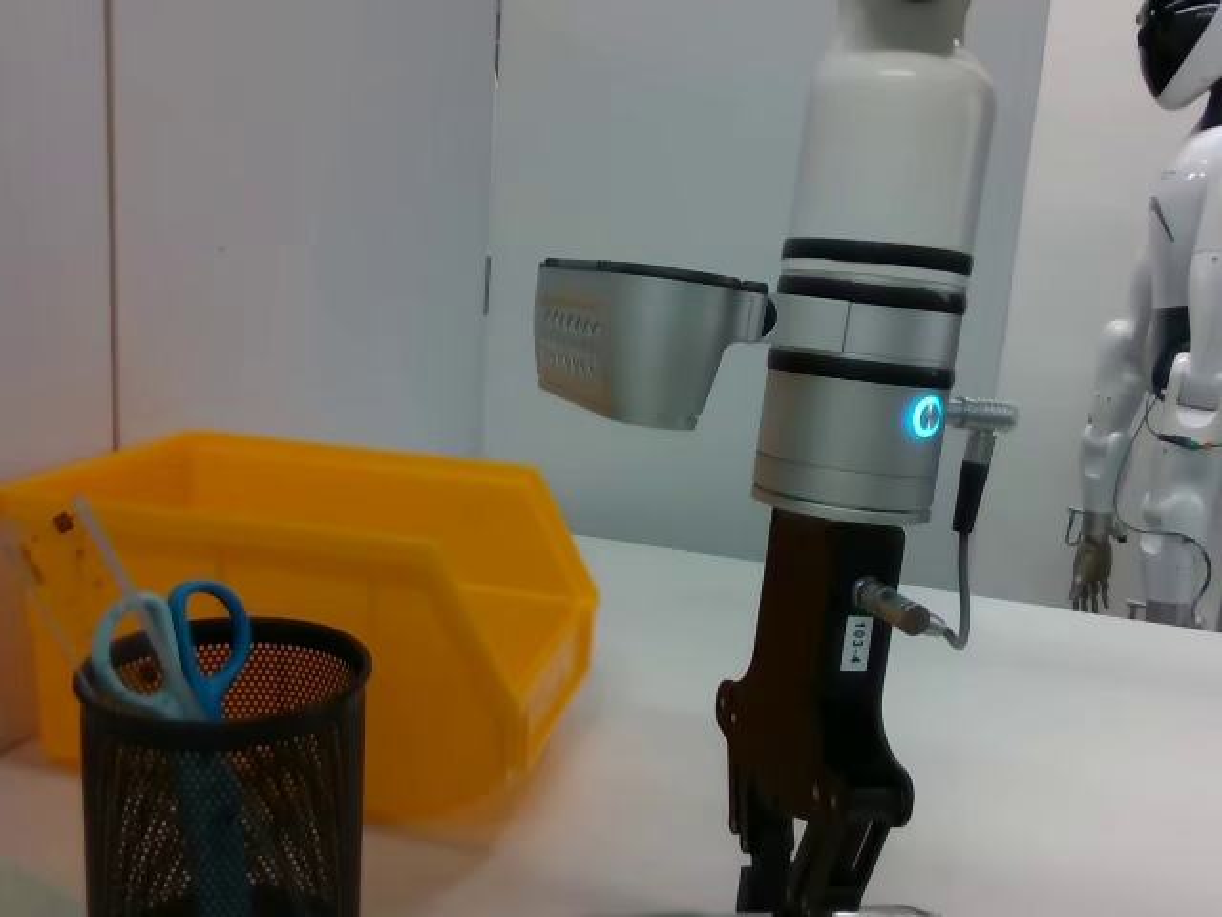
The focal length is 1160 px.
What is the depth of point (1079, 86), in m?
2.358
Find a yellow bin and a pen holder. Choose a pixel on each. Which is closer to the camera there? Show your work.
Yellow bin: at (443, 562), depth: about 41.9 cm
Pen holder: at (214, 820), depth: about 31.2 cm
Depths: 31.2 < 41.9
Answer: pen holder
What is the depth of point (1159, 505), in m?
1.719
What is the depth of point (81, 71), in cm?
49.3
